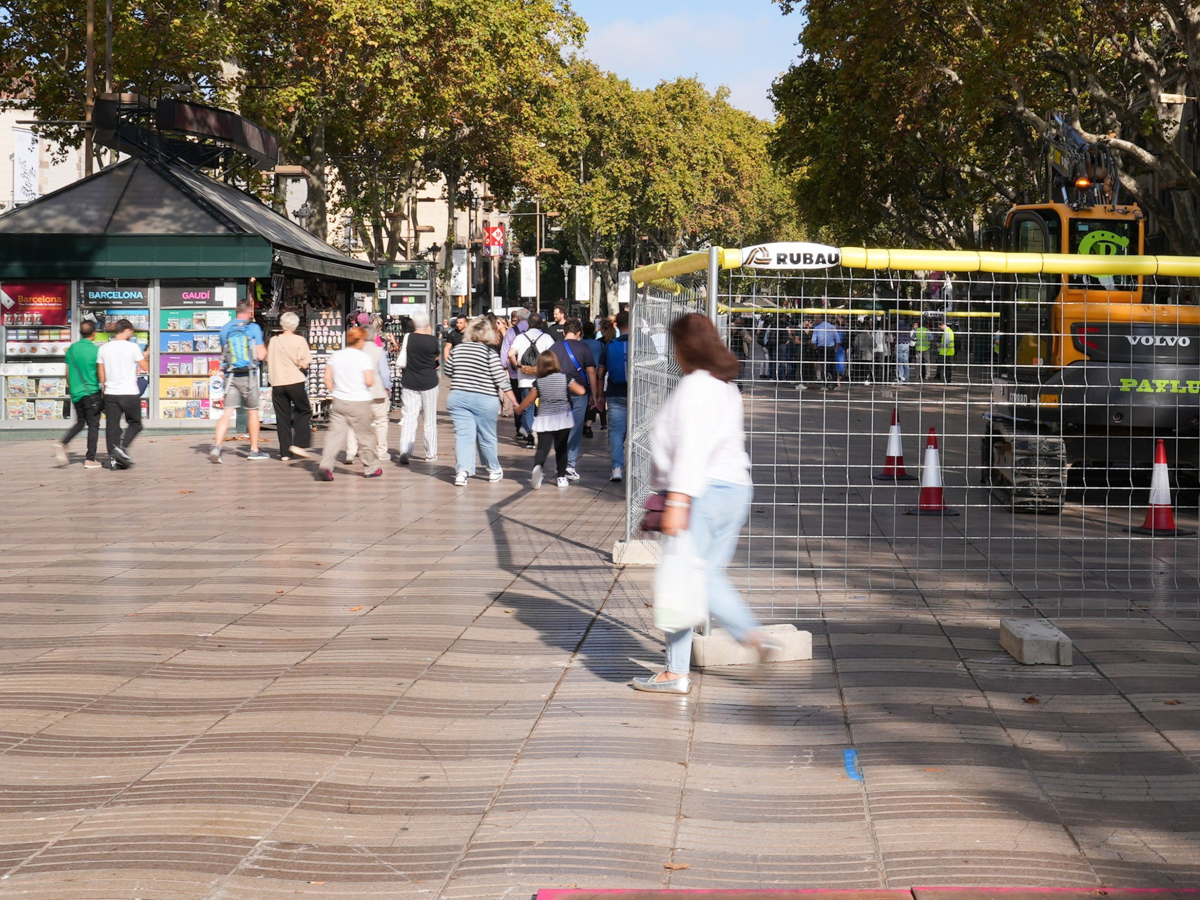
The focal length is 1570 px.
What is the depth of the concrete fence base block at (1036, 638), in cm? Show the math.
Edge pixels: (999, 641), (1072, 643)
Real size ≈ 32.5 cm
Size in pixels = √((1072 - 999)² + (643 - 641)²) = 73 px
Depth = focal length · real size / size in pixels = 1570 · 32.5 / 73 = 699.0 cm
